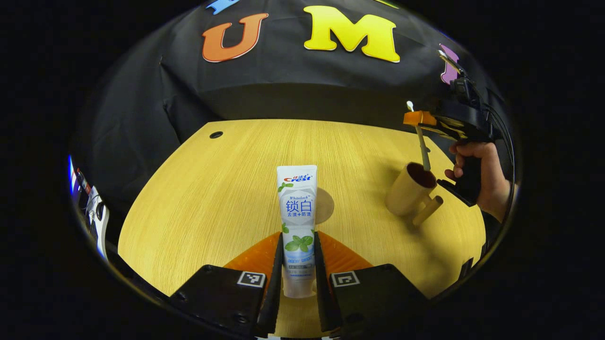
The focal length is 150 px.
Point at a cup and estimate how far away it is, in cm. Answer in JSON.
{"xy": [409, 191], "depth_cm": 20.8}
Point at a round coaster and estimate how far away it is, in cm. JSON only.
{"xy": [325, 206], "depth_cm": 27.2}
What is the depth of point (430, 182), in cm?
20.0
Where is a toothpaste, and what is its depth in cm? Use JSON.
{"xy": [297, 213], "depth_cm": 12.1}
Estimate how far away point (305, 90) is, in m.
0.451
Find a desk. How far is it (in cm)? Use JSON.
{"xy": [208, 203], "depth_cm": 26.4}
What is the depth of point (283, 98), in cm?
48.0
